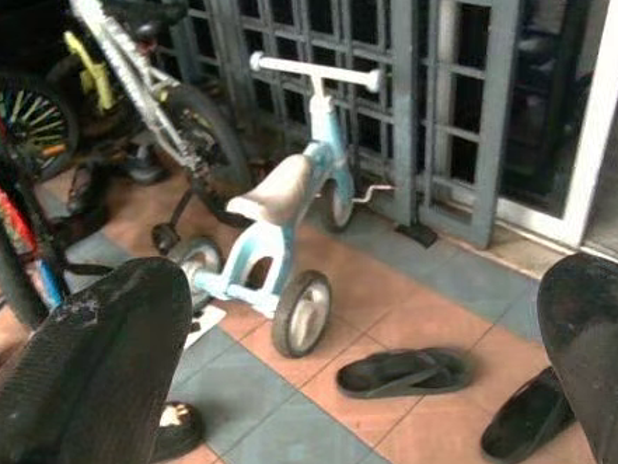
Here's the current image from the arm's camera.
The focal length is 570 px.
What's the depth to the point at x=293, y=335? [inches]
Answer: Approximately 41.4 in.
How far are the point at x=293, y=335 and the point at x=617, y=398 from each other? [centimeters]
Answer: Around 99.3 cm, point to point.
